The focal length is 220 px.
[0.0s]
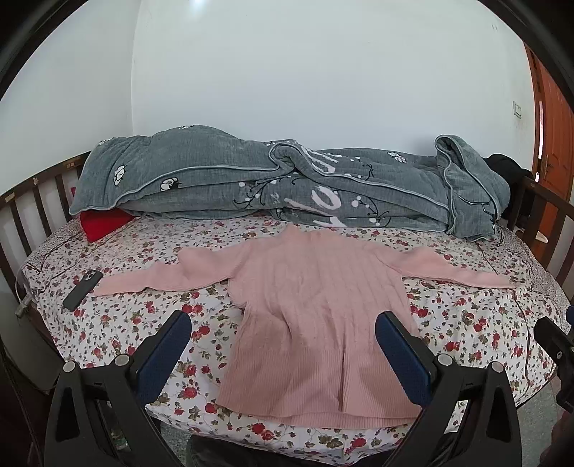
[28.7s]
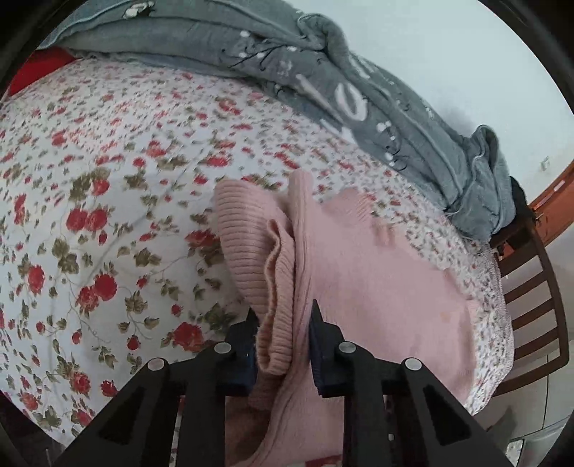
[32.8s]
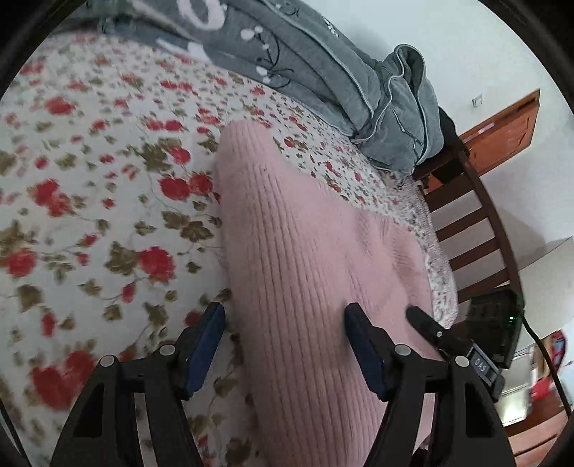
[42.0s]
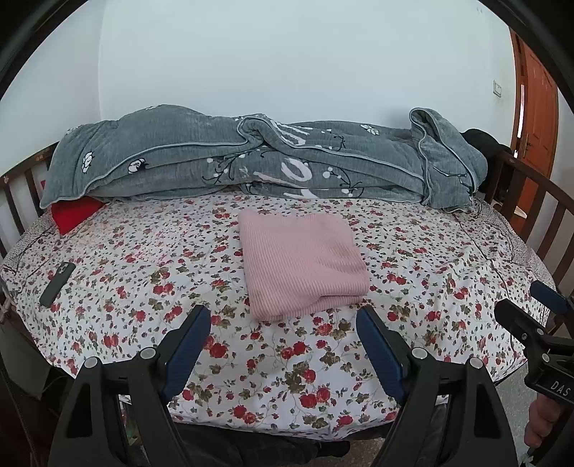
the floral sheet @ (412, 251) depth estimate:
44.2 centimetres
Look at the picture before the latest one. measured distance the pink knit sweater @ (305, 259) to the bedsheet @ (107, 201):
12.0 centimetres
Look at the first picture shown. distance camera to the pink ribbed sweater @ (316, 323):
34.2 centimetres
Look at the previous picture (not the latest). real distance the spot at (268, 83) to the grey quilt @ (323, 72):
11.0 centimetres
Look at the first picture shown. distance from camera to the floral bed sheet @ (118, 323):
32.7 centimetres
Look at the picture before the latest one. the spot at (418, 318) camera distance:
16.8 centimetres
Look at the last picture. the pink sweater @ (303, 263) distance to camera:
33.7 centimetres
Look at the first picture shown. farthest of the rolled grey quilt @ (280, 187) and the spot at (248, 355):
the rolled grey quilt @ (280, 187)
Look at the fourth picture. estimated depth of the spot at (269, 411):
23.3 centimetres
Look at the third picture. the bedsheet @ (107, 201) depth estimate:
9.7 centimetres
